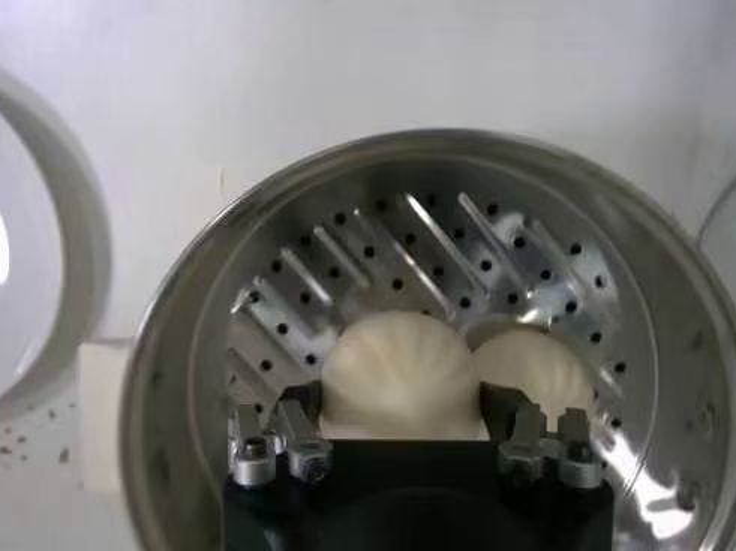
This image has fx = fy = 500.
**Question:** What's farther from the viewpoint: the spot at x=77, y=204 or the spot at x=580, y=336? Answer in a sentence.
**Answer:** Seen from the camera, of the spot at x=77, y=204 and the spot at x=580, y=336 the further one is the spot at x=77, y=204.

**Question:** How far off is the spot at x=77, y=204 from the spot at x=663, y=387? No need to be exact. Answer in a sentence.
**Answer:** The estimated distance from the spot at x=77, y=204 to the spot at x=663, y=387 is 47 centimeters.

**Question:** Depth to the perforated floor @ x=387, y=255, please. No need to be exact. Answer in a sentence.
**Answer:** The camera is separated from the perforated floor @ x=387, y=255 by 28 centimeters.

